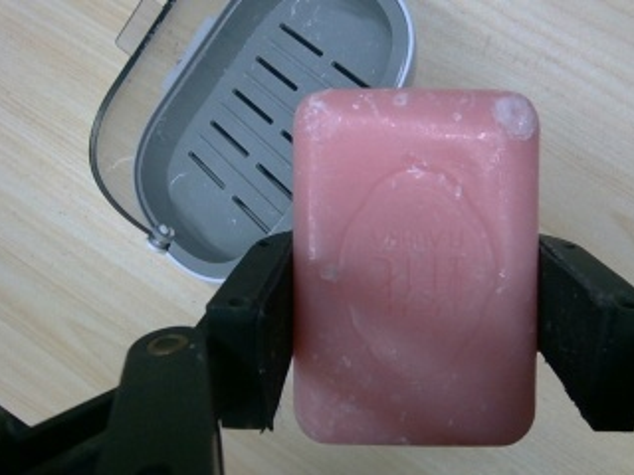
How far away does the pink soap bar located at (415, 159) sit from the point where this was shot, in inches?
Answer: Around 3.2 inches.
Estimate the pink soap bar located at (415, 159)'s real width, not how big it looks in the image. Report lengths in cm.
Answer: Around 4.8 centimeters.
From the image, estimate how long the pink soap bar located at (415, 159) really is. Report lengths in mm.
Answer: Around 70 millimeters.
